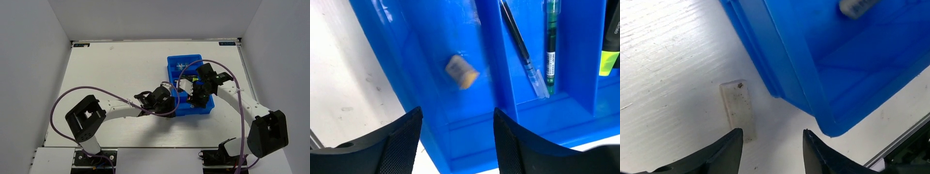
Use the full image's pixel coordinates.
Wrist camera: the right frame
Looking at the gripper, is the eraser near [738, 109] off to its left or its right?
left
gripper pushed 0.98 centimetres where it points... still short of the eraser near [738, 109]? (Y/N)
Y
